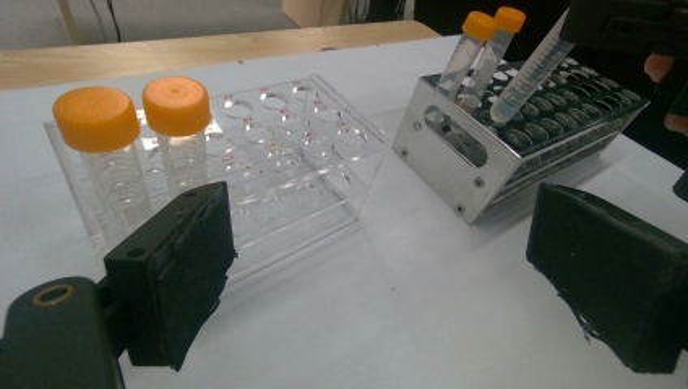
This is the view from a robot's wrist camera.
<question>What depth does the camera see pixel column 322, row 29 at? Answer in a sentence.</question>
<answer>The range from the camera to pixel column 322, row 29 is 52.1 cm.</answer>
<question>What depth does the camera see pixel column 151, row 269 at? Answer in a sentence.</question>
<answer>The range from the camera to pixel column 151, row 269 is 6.1 cm.</answer>
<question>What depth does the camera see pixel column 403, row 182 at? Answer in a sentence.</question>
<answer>The range from the camera to pixel column 403, row 182 is 29.9 cm.</answer>
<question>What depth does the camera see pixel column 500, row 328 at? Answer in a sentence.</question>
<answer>The range from the camera to pixel column 500, row 328 is 22.3 cm.</answer>
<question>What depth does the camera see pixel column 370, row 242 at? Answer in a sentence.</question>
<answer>The range from the camera to pixel column 370, row 242 is 24.8 cm.</answer>
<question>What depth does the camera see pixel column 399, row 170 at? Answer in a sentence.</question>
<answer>The range from the camera to pixel column 399, row 170 is 30.9 cm.</answer>
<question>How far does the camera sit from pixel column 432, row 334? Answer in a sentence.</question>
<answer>Pixel column 432, row 334 is at a depth of 21.1 cm.</answer>
